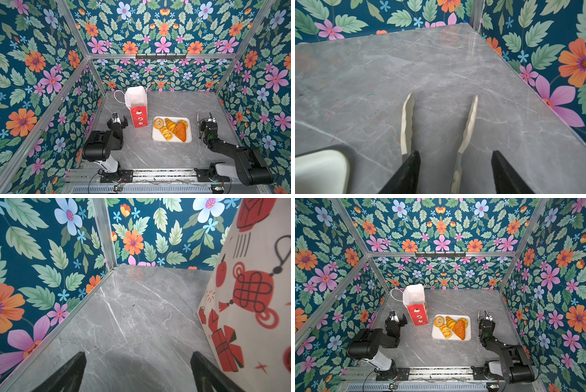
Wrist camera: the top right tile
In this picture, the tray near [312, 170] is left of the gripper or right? Left
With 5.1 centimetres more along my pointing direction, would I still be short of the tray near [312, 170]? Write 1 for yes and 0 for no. 0
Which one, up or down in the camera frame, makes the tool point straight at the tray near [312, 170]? Down
